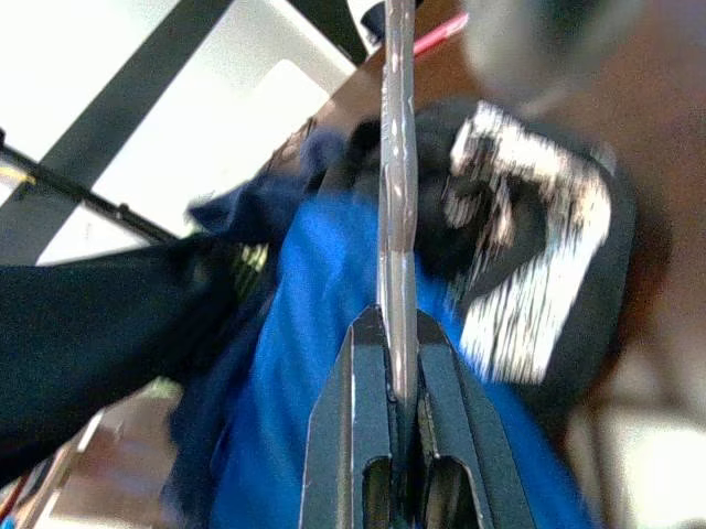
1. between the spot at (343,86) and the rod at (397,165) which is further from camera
the spot at (343,86)
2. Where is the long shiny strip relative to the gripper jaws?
Between the jaws, extending upward
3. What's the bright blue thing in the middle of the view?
It looks like a piece of blue cloth.
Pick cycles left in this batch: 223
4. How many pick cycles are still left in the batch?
There are 223 pick cycles left.
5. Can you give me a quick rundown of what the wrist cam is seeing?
A dark gripper points into the view from the bottom, with a shiny translucent rod-like strip running up from its jaws. Past it is a blurry pile of blue, navy and black cloth on a brown surface. There's a bright white and dark framed background at the upper left.
